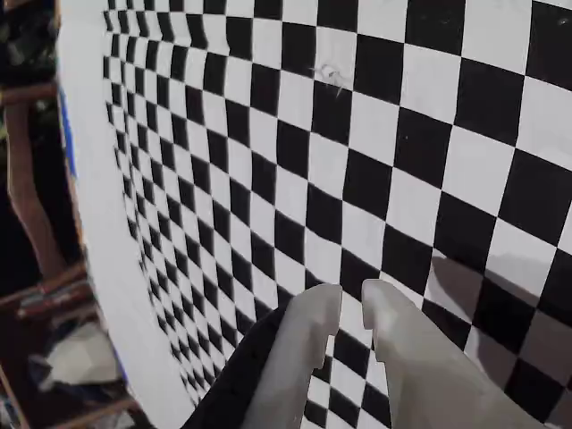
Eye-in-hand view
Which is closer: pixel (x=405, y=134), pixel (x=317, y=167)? Pixel (x=405, y=134) is closer to the camera.
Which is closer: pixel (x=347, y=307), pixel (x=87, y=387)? Pixel (x=347, y=307) is closer to the camera.
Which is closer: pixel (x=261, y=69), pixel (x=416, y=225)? Pixel (x=416, y=225) is closer to the camera.
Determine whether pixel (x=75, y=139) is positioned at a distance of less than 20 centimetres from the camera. Nope.
